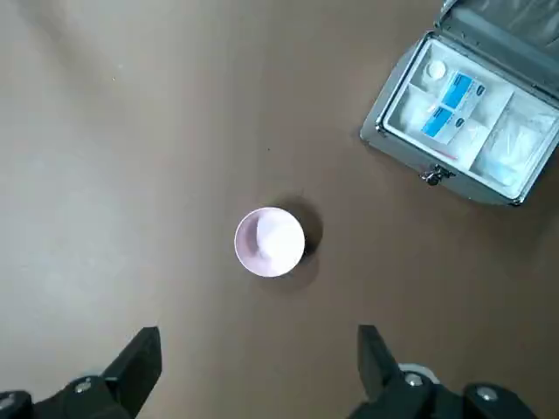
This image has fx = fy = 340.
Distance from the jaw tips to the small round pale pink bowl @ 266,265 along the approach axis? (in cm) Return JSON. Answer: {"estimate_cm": 43.9}
